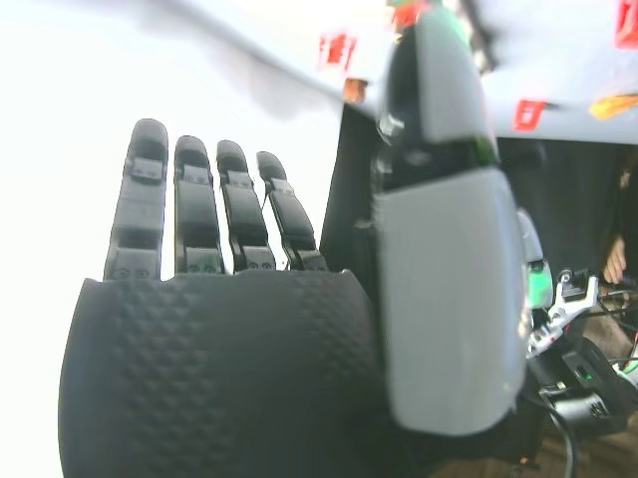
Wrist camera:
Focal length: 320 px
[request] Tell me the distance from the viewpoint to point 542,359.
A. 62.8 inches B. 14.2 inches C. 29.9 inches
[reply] B
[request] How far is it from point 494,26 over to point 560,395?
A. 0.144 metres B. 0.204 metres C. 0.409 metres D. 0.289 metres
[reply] C
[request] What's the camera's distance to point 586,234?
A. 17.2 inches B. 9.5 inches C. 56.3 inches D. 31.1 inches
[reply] D
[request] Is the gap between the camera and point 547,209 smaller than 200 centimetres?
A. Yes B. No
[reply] A
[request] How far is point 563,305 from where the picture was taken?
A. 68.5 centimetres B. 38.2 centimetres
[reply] B
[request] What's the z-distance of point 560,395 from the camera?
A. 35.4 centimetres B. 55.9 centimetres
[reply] A
